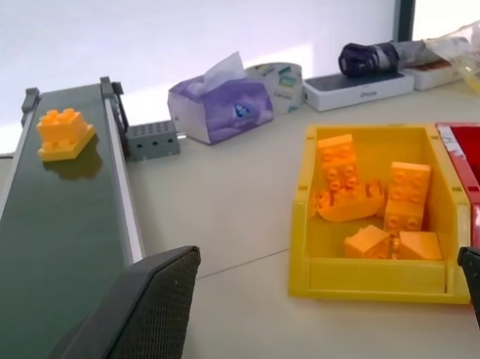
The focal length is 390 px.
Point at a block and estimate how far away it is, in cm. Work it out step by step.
Pixel: (65, 131)
Opposite edges: (41, 136), (94, 131)
Apparent size = sqrt((94 - 41)^2 + (136 - 131)^2) = 53 px
True size: about 4.9 cm
Depth = focal length * true size / apparent size = 390 * 4.9 / 53 = 36.1 cm
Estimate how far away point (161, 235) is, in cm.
36.9
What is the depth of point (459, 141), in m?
0.35
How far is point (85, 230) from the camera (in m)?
0.26
